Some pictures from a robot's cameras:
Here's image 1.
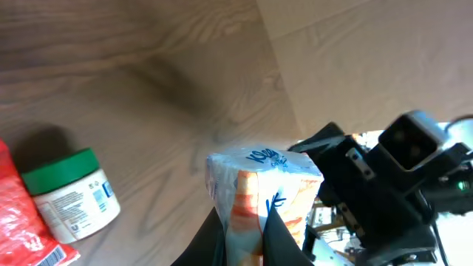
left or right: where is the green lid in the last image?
left
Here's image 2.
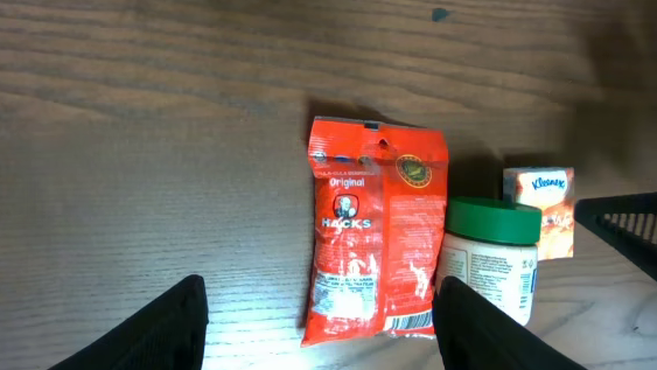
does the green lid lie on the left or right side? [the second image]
right
